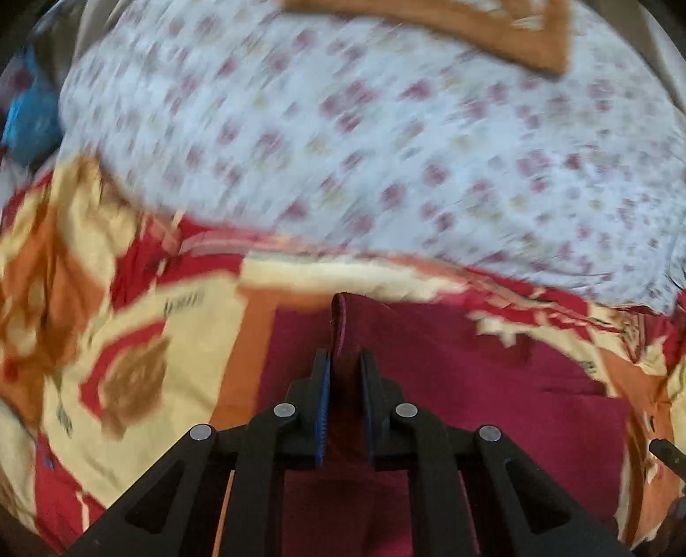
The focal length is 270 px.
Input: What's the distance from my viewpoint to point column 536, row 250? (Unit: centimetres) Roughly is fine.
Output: That's 29 centimetres.
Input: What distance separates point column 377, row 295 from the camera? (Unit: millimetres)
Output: Estimated at 293 millimetres.
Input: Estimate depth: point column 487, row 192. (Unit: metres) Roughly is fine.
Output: Roughly 0.28 metres.
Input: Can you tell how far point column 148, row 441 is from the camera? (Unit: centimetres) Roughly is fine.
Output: Looks like 15 centimetres.
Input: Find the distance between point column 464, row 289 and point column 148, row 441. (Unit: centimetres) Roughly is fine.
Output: Around 36 centimetres.
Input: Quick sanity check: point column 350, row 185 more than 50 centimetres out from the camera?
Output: Nope.
